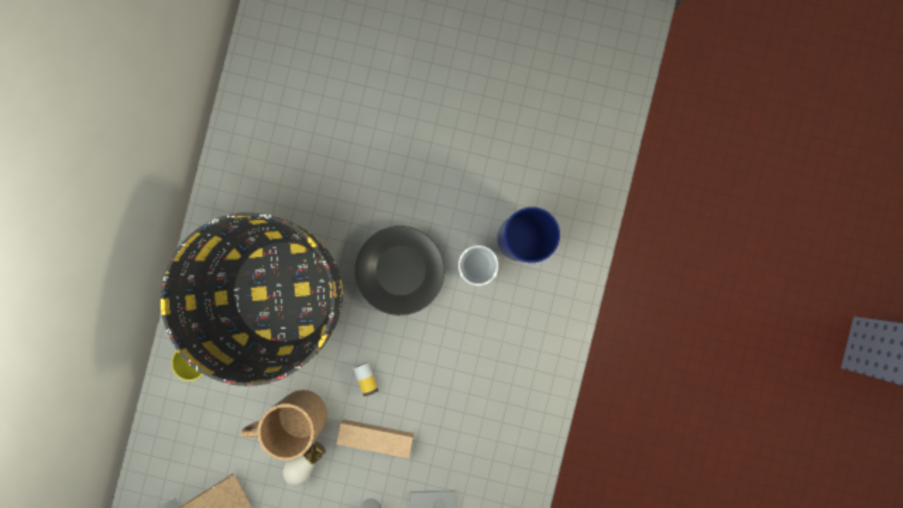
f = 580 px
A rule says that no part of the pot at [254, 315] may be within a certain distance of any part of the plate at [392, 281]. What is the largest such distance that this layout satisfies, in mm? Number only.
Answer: 27
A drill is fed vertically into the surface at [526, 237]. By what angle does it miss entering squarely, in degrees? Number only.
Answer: 0
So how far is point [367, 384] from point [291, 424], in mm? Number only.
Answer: 146
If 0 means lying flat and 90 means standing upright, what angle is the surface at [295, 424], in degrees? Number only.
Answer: 0
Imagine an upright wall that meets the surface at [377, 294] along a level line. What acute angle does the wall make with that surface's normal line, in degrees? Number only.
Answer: 28
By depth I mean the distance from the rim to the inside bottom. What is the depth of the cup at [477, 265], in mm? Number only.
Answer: 55
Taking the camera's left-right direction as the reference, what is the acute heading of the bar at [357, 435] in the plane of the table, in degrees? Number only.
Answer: 11
